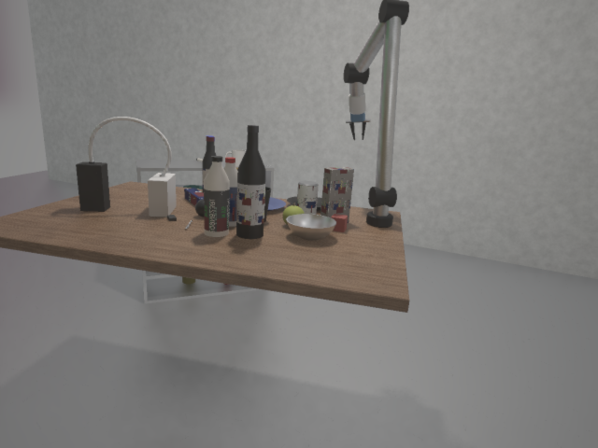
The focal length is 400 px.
- how far away is the bowl at <310, 222> from the camera in this shot
- 118 cm.
- What's the 3D distance the surface at <57, 323> to the bowl at <310, 222>?
- 165 cm.
- Judging from the image, how far is the bottle at <216, 200> from the can at <307, 196>?
- 32 cm.
- Quick one: depth of the box at <336, 191>?
- 123 cm.
